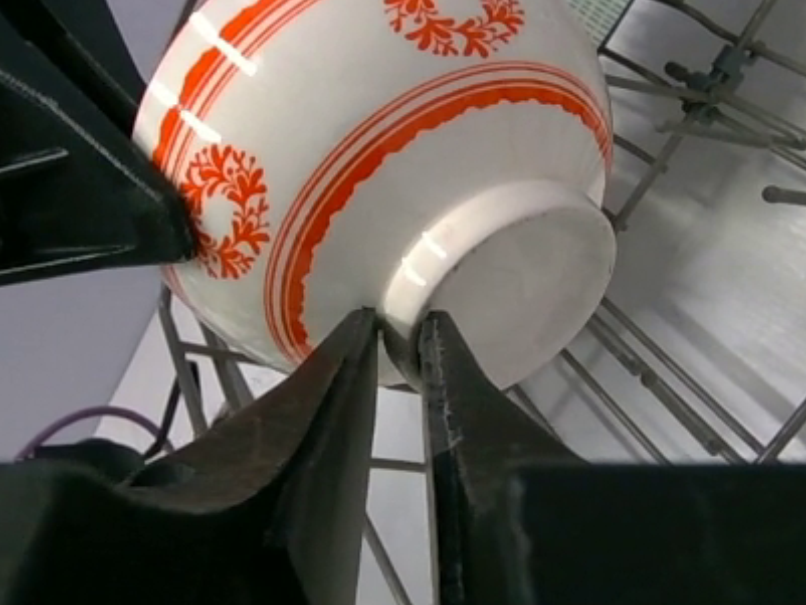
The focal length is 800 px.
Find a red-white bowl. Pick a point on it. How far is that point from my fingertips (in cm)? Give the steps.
Where the fingertips would meet: at (397, 328), depth ≈ 14.9 cm
Red-white bowl: at (370, 133), depth ≈ 13.5 cm
Forward = object depth - fingertip depth = 13.5 - 14.9 = -1.4 cm
Right of the fingertips ≈ -0.4 cm
Down from the fingertips ≈ -3.5 cm
Straight-line distance = sqrt(forward^2 + right^2 + down^2) = sqrt((-1.4)^2 + (-0.4)^2 + (-3.5)^2) = 3.8 cm
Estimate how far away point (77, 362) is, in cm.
76.0
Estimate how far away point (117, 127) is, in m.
0.17
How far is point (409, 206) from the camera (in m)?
0.14
